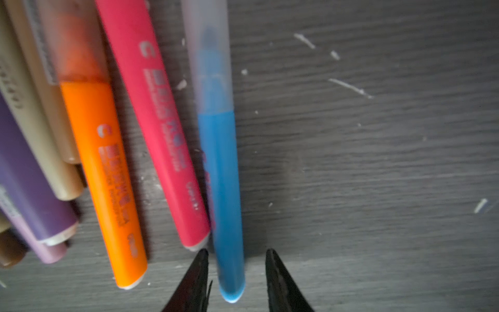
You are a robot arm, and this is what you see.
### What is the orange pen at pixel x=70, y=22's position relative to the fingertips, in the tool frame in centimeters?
left 5.8 cm, up 10.0 cm and forward 0.8 cm

